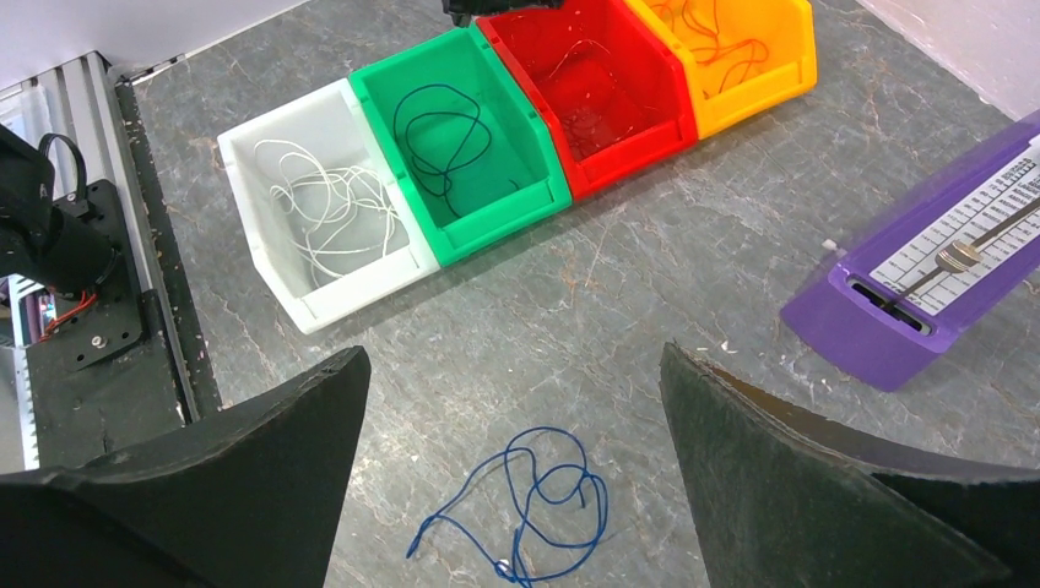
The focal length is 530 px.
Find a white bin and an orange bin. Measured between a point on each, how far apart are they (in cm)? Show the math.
White bin: pixel (319, 121), depth ≈ 46.1 cm
Orange bin: pixel (742, 42), depth ≈ 49.7 cm
Offset across the image ≈ 39.5 cm
Depth offset = 49.7 - 46.1 = 3.6 cm
Distance = sqrt(offset across the image^2 + depth offset^2) = sqrt(39.5^2 + 3.6^2) = 39.7 cm
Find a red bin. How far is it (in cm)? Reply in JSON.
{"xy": [594, 67], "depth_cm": 52.5}
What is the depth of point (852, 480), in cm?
6.4
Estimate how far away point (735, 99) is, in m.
0.44
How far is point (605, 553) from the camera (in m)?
0.36
